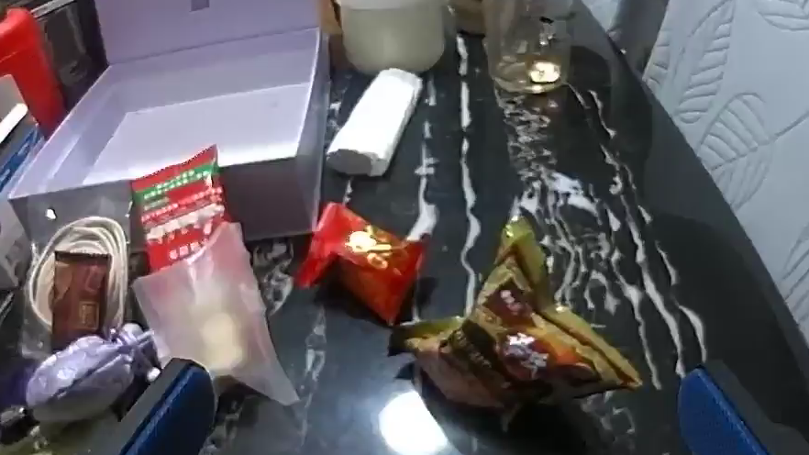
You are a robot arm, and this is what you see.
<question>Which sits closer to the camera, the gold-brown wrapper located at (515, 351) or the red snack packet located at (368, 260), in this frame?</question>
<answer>the gold-brown wrapper</answer>
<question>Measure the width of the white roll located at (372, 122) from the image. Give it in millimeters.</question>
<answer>around 44 mm</answer>
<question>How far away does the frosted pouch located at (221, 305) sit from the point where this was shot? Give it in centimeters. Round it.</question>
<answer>around 25 cm</answer>
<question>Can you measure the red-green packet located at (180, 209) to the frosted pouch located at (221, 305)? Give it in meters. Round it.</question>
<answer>around 0.08 m</answer>
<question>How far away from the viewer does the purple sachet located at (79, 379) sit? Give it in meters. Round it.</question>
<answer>around 0.21 m</answer>
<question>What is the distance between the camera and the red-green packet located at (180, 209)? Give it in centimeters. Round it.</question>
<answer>around 30 cm</answer>
